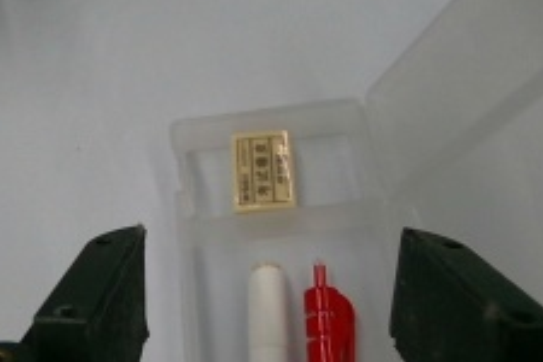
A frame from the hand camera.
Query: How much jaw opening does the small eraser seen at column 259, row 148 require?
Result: It measures about 2.2 cm.
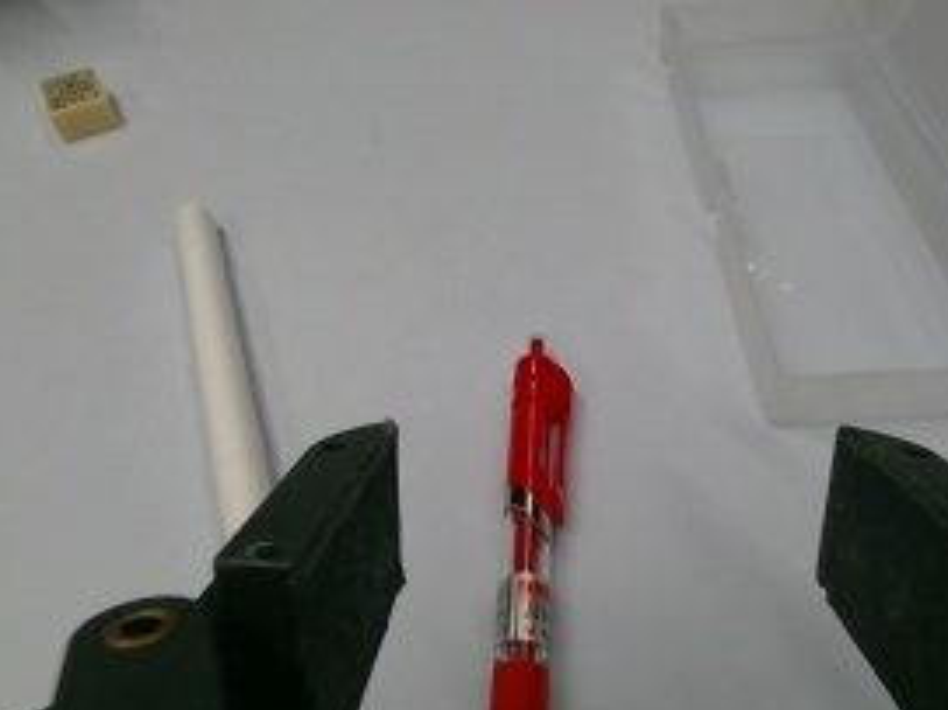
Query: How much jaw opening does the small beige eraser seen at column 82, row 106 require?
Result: It measures about 2.3 cm.
